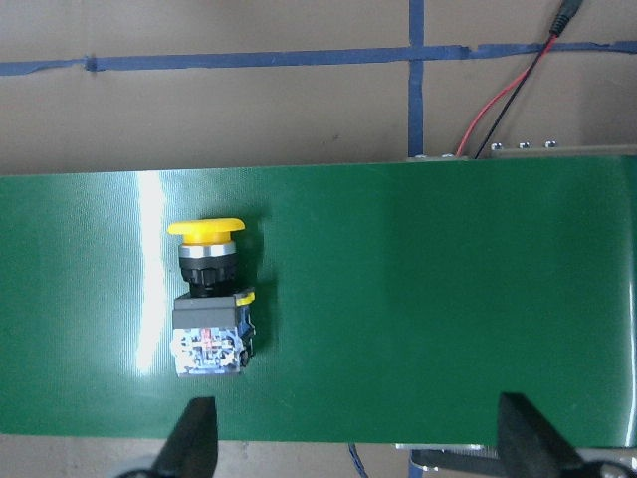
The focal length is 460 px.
Hey, how wide's the yellow mushroom-capped push button?

Close to 0.5 in.

How big is the yellow mushroom-capped push button along its longest side?

Roughly 1.3 in.

camera to the yellow mushroom-capped push button distance pls

The camera is 9.5 in from the yellow mushroom-capped push button.

